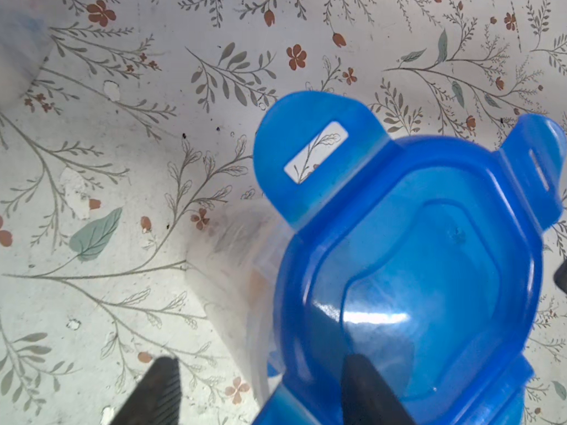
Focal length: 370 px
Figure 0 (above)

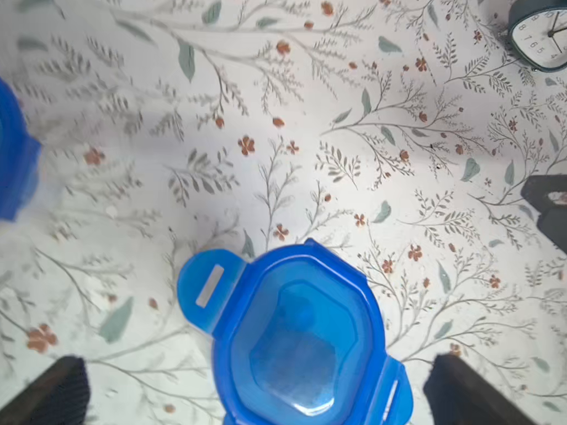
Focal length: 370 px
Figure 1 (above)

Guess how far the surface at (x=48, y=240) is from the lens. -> It's about 26.3 cm away.
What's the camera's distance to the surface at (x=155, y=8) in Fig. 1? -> About 30.1 cm.
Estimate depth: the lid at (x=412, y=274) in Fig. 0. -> It's about 10.5 cm away.
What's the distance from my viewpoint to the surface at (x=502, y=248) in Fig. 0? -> The surface at (x=502, y=248) in Fig. 0 sits about 11.1 cm away.
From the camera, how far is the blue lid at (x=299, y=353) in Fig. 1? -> I'd say 18.5 cm.
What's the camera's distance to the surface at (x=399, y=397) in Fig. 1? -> The camera is 19.6 cm from the surface at (x=399, y=397) in Fig. 1.
